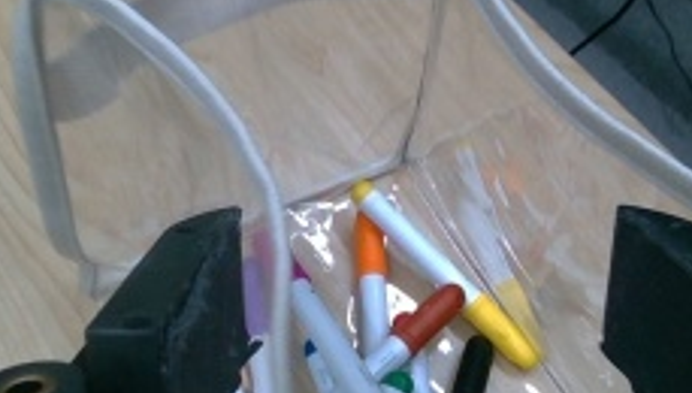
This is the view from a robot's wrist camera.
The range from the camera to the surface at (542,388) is 343 millimetres.
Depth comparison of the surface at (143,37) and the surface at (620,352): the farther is the surface at (143,37).
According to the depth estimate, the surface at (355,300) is 358 millimetres from the camera.
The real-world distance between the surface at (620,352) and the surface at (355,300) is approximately 270 millimetres.
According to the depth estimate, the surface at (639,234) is 88 millimetres from the camera.
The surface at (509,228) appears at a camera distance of 400 millimetres.
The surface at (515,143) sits 439 millimetres from the camera.
